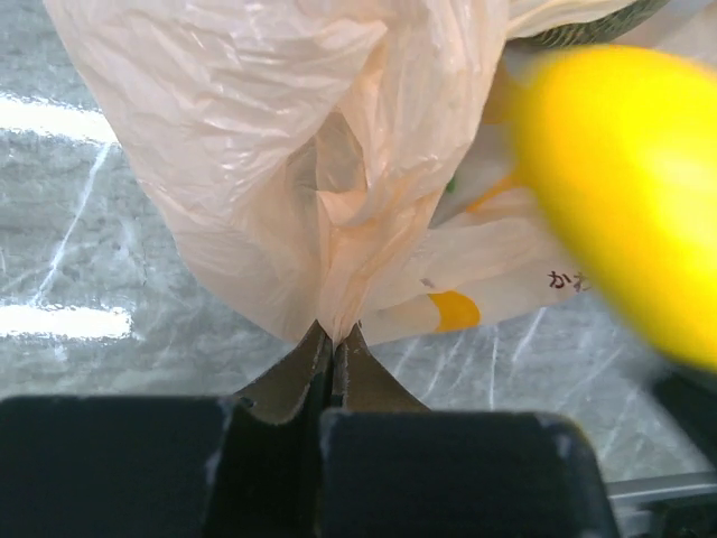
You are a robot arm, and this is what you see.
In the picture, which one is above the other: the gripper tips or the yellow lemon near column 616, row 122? The yellow lemon near column 616, row 122.
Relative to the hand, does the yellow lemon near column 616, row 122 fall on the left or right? Right.
